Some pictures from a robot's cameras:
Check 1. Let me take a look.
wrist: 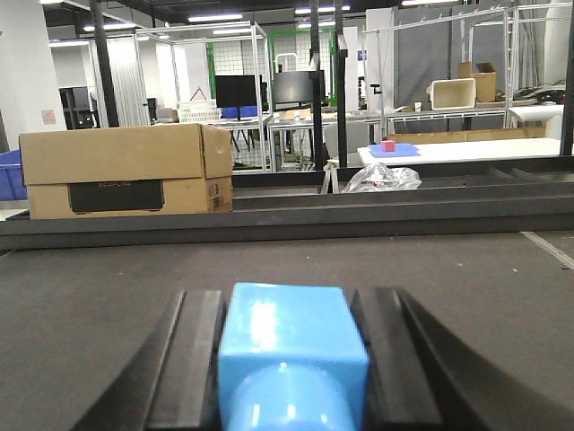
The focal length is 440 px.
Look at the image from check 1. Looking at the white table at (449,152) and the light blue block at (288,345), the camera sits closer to the light blue block.
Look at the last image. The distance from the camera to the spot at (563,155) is 186.5 cm.
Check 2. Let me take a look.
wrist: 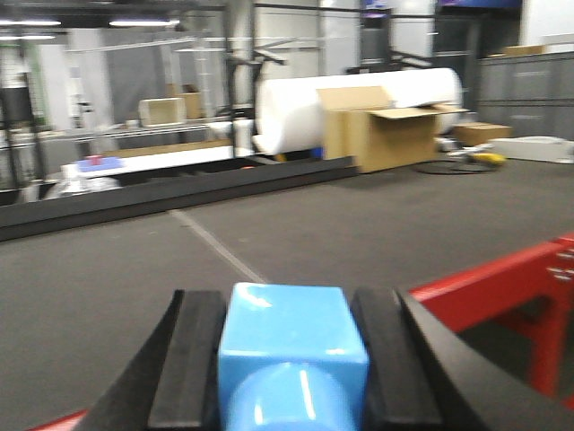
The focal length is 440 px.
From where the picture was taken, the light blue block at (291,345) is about 8.9 cm away.
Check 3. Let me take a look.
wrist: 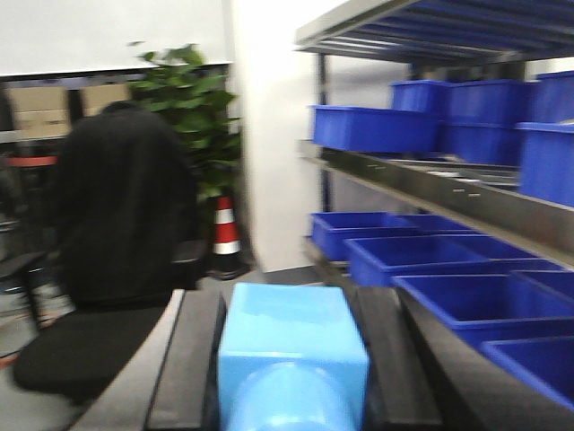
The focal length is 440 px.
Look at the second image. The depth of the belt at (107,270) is 97.6 cm.
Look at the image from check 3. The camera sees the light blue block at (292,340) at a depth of 9.0 cm.
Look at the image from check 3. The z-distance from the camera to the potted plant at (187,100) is 262.0 cm.
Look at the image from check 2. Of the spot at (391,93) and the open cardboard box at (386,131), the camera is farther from the spot at (391,93).
